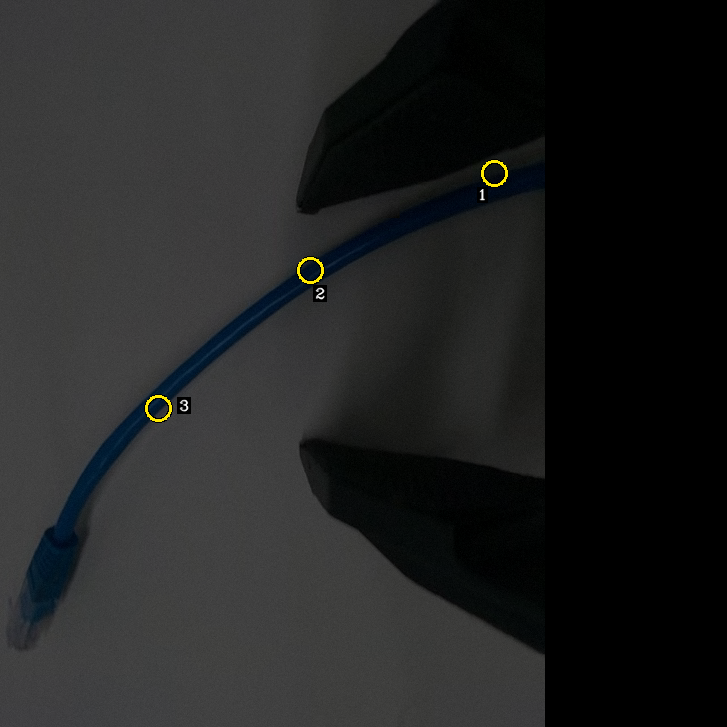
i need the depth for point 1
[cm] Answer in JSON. {"estimate_cm": 9.2}
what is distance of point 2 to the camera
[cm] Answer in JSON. {"estimate_cm": 9.9}
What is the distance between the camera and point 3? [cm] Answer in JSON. {"estimate_cm": 10.6}
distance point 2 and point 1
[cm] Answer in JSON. {"estimate_cm": 4.3}
